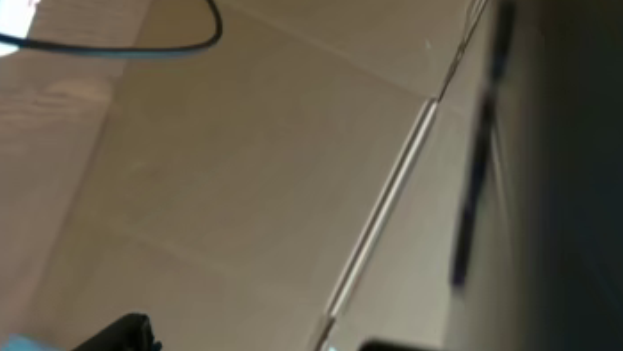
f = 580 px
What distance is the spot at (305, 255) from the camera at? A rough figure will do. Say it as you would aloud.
nine hundred two millimetres
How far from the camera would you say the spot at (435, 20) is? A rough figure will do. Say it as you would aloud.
eight hundred twenty-seven millimetres
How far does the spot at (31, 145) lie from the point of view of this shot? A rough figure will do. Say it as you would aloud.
six hundred twenty-seven millimetres
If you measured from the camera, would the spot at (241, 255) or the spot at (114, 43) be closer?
the spot at (114, 43)
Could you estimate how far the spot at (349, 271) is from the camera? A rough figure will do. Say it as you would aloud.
nine hundred eight millimetres
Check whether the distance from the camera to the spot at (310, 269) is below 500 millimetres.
no
